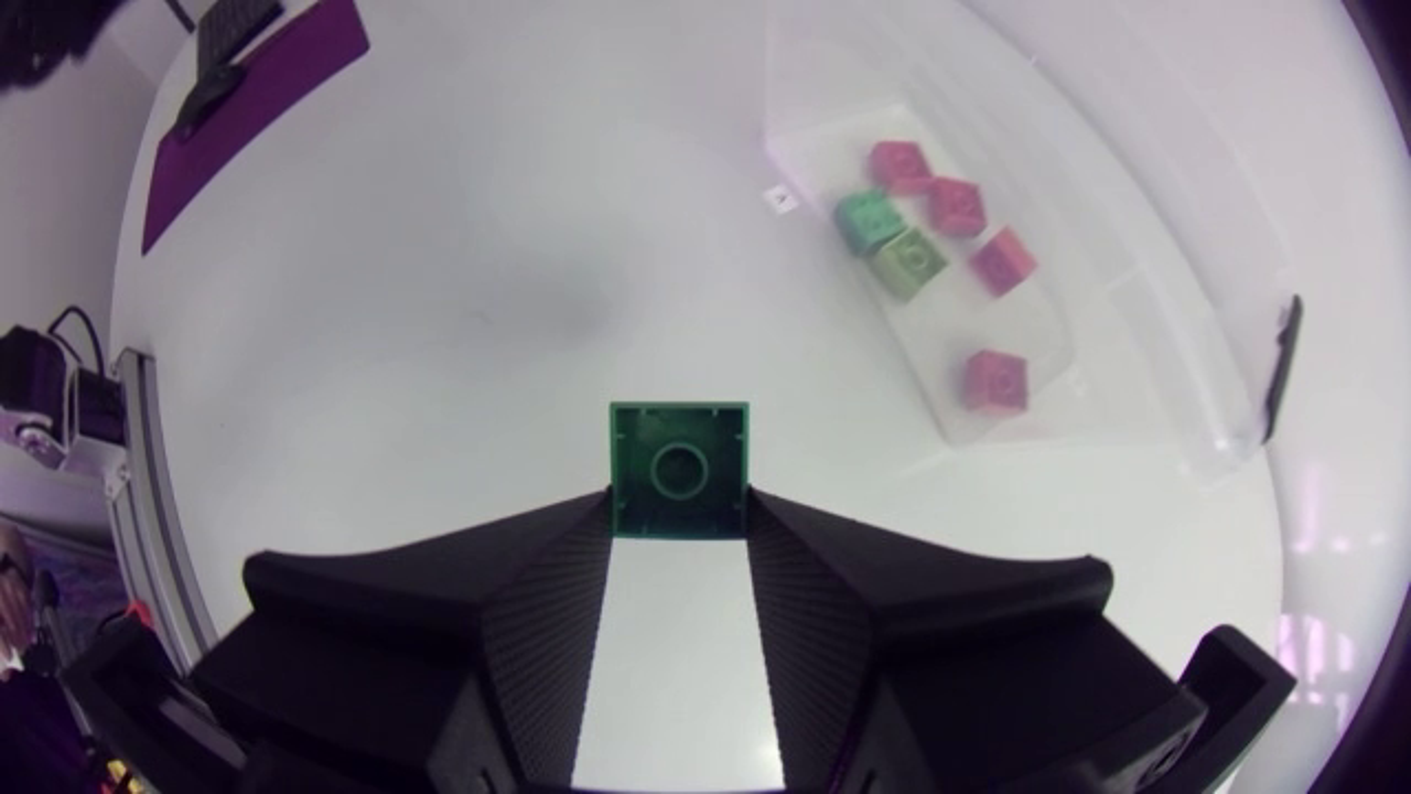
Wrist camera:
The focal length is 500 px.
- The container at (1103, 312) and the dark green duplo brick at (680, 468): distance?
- 126mm.
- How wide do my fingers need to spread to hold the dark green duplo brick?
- 29mm.
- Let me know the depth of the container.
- 106mm.
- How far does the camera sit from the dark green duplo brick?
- 107mm.
